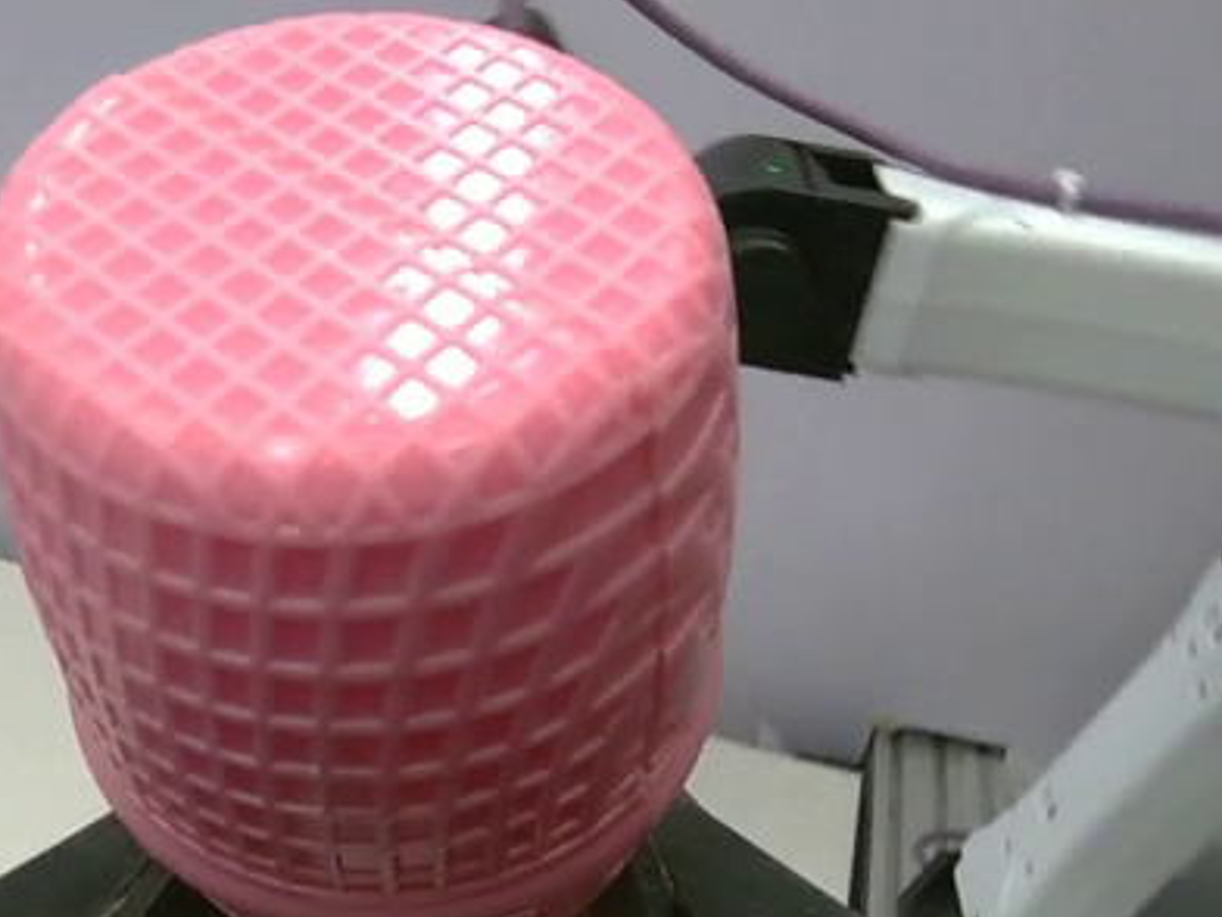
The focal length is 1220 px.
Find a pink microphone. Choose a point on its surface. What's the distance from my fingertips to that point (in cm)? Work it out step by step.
Where the fingertips would meet: at (429, 743), depth: about 14.9 cm
Pink microphone: at (360, 332), depth: about 6.1 cm
Ahead = object depth - fingertip depth = 6.1 - 14.9 = -8.8 cm
Right of the fingertips: about 0.0 cm
Down from the fingertips: about -3.1 cm
Distance = sqrt(ahead^2 + right^2 + down^2) = sqrt((-8.8)^2 + 0.0^2 + (-3.1)^2) = 9.3 cm
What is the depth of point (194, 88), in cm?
7.2
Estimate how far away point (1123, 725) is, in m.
0.476
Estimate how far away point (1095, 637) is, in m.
0.798
